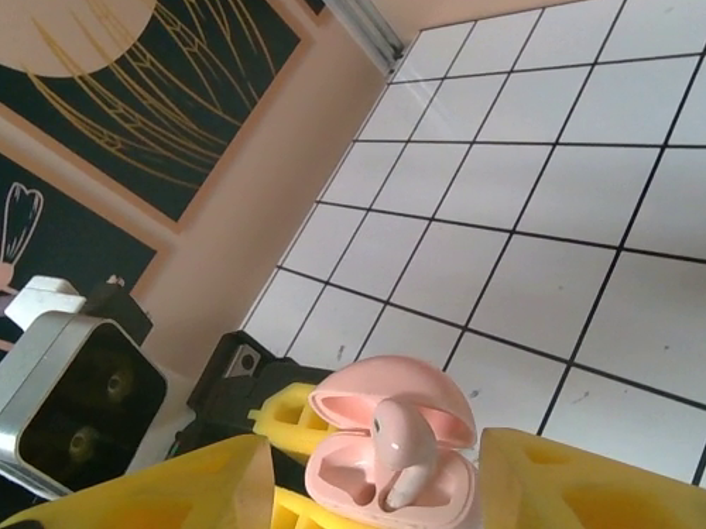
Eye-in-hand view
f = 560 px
Input: If depth keying removed only the more distant of the white floor tile near (661, 333) and the lid near (348, 397), would the lid near (348, 397) disappear from the picture?
Output: no
Input: Which image direction, right or left, takes a centred tool toward the white floor tile near (661, 333)?
Output: right
Input: If the image is cropped to the columns between its left edge and the earbud near (404, 439)'s center, is the white floor tile near (661, 333)'s center inside the crop?
Output: no
